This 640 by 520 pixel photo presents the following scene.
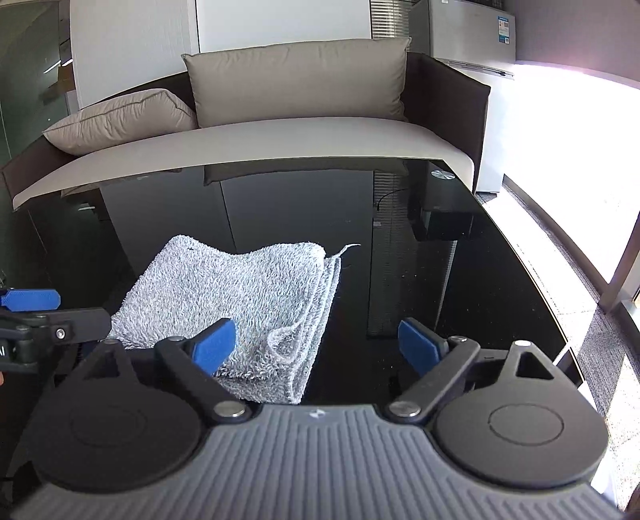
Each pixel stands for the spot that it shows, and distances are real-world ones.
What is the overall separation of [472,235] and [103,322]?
332 mm

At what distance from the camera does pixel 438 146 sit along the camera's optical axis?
2.414ft

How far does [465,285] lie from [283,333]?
0.154 metres

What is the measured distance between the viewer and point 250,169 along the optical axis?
1.570 feet

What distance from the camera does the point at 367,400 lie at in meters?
0.152

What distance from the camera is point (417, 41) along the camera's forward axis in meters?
1.217

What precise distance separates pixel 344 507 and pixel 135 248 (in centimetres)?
34.6

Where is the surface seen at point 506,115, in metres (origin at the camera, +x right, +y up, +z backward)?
(0.973, 0.716, -1.193)

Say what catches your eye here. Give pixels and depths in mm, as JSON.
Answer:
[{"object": "tabletop", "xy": [460, 288], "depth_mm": 223}]

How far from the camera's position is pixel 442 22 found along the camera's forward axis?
3.161ft

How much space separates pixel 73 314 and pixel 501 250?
0.353 meters

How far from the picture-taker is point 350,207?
341 millimetres

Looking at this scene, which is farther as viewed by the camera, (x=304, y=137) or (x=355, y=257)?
(x=304, y=137)

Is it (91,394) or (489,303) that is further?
(489,303)

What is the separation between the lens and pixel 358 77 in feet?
3.353

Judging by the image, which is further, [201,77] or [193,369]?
[201,77]

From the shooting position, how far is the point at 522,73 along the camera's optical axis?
100.9cm

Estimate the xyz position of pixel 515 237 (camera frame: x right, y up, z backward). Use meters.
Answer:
(0.874, 0.073, -1.111)
